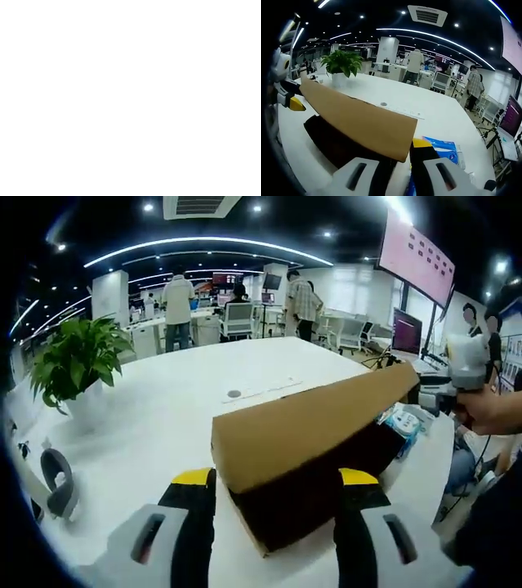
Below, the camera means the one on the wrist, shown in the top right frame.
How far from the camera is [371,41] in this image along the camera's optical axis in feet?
16.79

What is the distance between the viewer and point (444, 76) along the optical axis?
2.20 meters

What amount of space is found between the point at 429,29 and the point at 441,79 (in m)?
2.43

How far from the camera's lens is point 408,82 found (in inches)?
117.27

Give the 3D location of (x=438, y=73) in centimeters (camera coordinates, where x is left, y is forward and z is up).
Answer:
(-117.9, 223.6, 77.2)

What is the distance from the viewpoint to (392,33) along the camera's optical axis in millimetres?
4088

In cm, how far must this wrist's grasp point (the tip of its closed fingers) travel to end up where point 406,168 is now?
16.8

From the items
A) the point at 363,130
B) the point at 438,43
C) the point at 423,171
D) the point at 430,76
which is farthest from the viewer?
the point at 438,43

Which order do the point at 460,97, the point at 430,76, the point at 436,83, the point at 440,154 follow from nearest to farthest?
the point at 440,154, the point at 436,83, the point at 430,76, the point at 460,97

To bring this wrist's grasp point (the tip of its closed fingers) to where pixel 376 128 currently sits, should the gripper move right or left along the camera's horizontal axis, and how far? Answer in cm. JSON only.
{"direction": "left", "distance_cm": 3.1}

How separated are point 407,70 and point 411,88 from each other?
75.44 inches

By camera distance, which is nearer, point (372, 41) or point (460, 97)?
point (460, 97)

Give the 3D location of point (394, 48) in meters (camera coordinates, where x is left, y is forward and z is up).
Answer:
(0.244, 4.938, 3.343)

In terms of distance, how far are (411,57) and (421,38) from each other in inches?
117.52

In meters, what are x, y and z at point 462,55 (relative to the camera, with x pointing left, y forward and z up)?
(-4.499, 4.190, 3.092)

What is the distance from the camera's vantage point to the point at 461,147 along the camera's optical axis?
276mm

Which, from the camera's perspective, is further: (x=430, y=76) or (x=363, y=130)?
(x=430, y=76)

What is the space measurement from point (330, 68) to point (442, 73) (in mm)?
2528

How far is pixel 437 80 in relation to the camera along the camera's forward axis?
233.8 cm

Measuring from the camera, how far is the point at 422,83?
2.98m

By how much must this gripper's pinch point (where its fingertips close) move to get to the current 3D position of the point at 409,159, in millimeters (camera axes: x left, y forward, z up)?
(-25, 99, -139)

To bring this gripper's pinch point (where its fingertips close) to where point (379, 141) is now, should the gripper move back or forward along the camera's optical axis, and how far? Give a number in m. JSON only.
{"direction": "back", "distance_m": 0.064}

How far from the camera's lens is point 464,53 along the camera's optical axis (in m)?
3.63

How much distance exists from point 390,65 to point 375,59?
3.21 m

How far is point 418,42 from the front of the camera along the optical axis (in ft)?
15.54

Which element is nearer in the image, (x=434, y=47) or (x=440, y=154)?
(x=440, y=154)

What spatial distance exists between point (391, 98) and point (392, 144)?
1.731 ft
